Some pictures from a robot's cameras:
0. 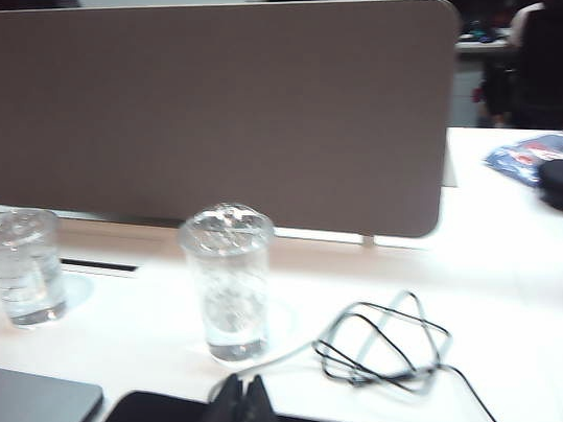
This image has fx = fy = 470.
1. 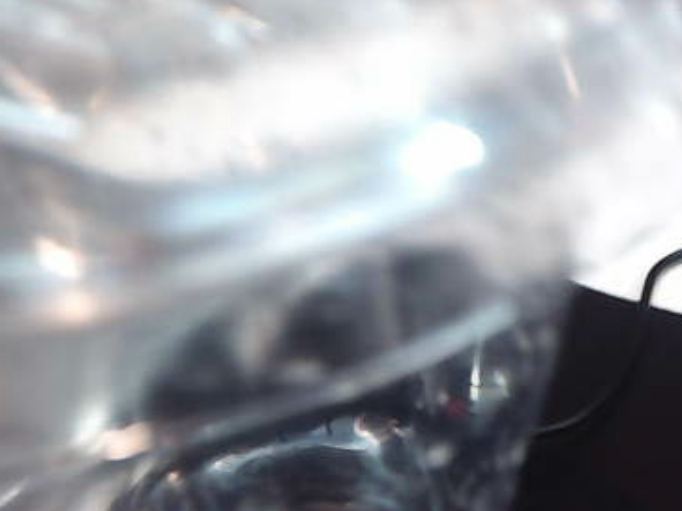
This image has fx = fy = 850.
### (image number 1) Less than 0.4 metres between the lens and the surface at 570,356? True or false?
True.

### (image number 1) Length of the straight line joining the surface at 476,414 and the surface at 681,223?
0.105 metres.

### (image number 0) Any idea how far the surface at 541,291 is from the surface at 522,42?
2.818 metres.

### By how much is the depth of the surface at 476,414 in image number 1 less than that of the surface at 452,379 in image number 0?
0.263 metres.

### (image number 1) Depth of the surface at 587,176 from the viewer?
0.295 metres.

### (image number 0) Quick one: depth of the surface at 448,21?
0.555 metres.

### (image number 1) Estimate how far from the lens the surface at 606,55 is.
0.363 metres.

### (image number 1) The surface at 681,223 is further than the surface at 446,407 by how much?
0.059 metres.

